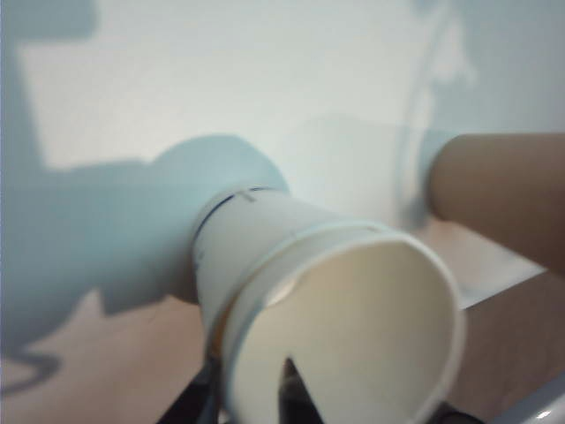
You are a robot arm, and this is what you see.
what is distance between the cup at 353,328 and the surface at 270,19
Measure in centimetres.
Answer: ~13.4 centimetres.
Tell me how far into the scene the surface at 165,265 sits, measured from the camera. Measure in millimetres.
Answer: ~182 millimetres.
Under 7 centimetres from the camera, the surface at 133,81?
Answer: No.
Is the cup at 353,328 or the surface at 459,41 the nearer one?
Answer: The cup at 353,328.
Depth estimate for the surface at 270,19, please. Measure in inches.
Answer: ~6.7 inches.
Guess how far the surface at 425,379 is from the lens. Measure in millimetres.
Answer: ~132 millimetres.
